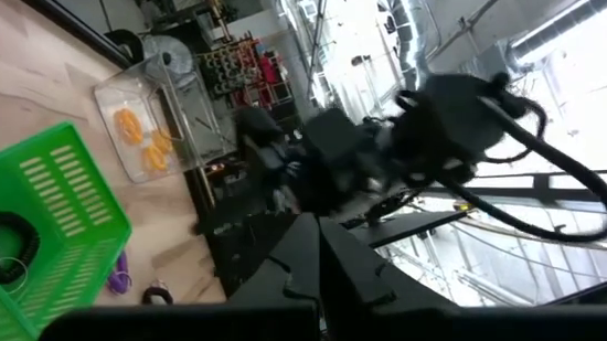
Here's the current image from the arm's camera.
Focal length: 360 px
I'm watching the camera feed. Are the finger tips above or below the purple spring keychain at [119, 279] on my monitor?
Above.

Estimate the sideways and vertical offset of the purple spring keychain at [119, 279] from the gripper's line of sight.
Left by 199 millimetres, down by 196 millimetres.

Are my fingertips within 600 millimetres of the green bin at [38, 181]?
Yep.

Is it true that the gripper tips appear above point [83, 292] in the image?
Yep.

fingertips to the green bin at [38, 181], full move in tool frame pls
Left by 230 millimetres, down by 61 millimetres, forward by 191 millimetres.

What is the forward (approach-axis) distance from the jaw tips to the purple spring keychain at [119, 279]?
234 millimetres.

